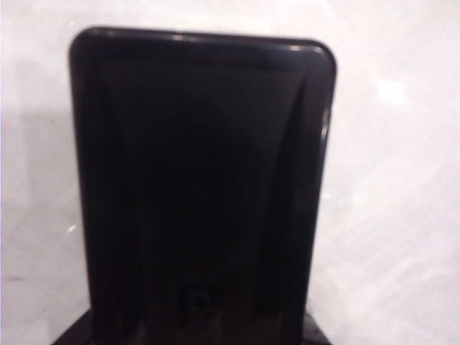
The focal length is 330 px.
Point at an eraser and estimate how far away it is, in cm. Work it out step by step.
Pixel: (200, 180)
Opposite edges: (80, 185), (320, 185)
Size in the image = 320 - 80 = 240 px
True size ~ 4.8 cm
Depth = focal length * true size / size in the image = 330 * 4.8 / 240 = 6.6 cm
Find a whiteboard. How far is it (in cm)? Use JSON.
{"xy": [395, 180], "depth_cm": 10.3}
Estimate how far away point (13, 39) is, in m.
0.087
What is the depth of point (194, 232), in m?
0.068
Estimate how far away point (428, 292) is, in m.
0.118
